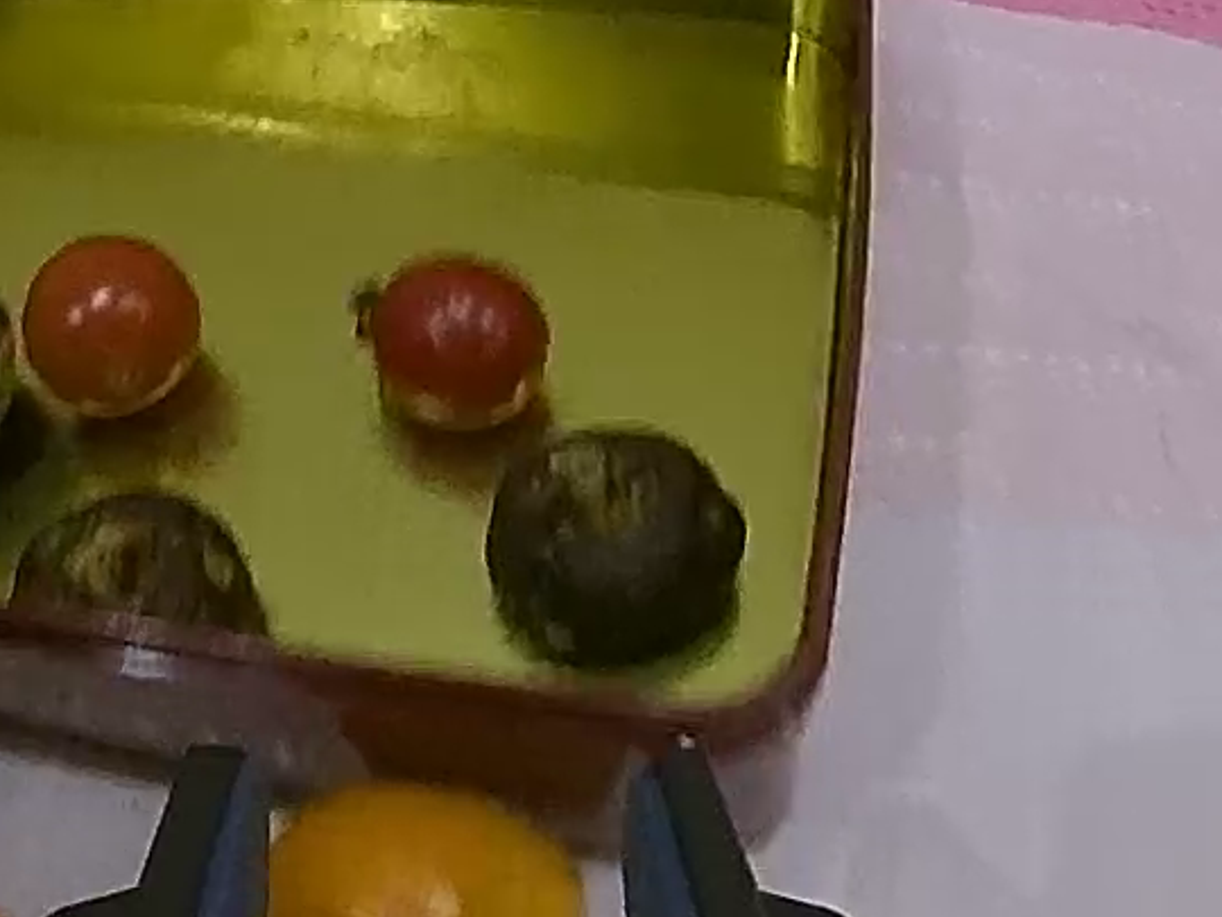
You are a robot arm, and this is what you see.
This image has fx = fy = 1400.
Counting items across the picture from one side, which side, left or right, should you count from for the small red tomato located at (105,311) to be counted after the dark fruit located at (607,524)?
right
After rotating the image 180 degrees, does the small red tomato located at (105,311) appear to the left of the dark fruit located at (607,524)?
no
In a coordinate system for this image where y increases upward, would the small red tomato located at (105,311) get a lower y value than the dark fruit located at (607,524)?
no
